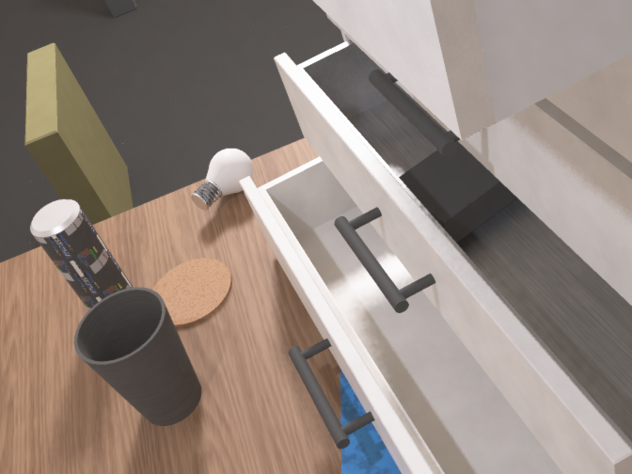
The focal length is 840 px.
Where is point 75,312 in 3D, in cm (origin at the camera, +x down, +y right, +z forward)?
(8.4, -26.6, 92.8)

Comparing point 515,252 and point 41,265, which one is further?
point 41,265

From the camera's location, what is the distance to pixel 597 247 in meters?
0.45

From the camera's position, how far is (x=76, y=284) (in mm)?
866

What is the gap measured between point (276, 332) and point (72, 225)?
22.5 cm

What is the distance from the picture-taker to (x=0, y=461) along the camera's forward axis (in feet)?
2.64

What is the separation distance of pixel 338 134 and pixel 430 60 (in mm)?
418

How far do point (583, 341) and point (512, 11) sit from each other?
38.1cm

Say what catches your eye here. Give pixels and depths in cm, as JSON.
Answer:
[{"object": "bulb", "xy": [223, 177], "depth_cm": 96.1}, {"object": "cup", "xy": [149, 368], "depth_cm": 71.0}, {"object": "coaster", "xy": [195, 290], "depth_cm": 89.0}, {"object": "can", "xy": [78, 251], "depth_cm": 83.8}]

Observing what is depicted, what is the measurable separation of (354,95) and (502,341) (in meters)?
0.39

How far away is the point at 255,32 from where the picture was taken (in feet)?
9.46

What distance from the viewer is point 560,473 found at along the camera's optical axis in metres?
0.62

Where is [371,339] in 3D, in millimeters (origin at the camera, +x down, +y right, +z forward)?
(93, 50, 762)

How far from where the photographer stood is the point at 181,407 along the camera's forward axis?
763 millimetres

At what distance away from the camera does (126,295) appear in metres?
0.75

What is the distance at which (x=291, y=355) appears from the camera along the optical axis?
2.329ft
